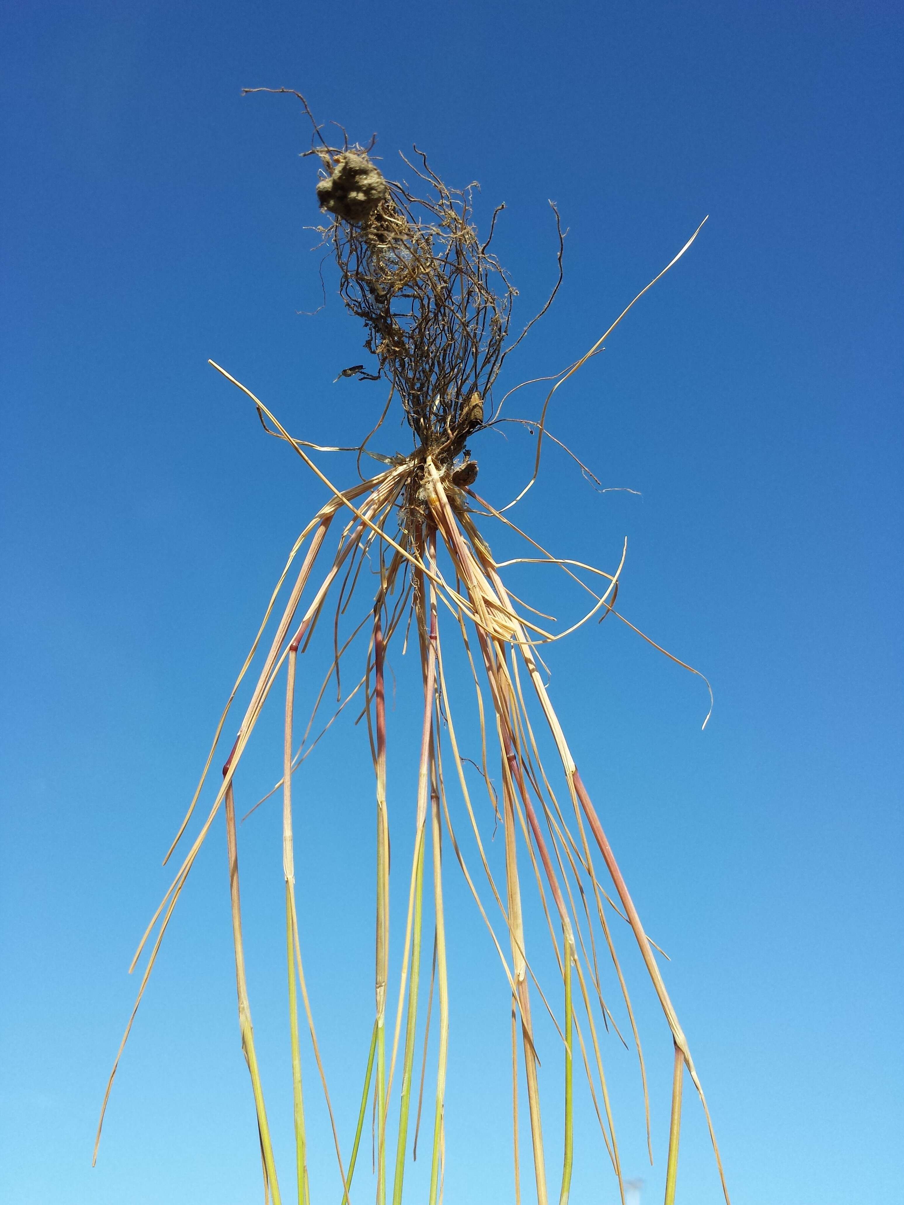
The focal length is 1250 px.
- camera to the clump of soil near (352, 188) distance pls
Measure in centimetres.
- approximately 37.8 cm
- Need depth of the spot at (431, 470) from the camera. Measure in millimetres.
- approximately 382 mm
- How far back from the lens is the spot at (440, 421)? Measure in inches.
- approximately 15.4 in
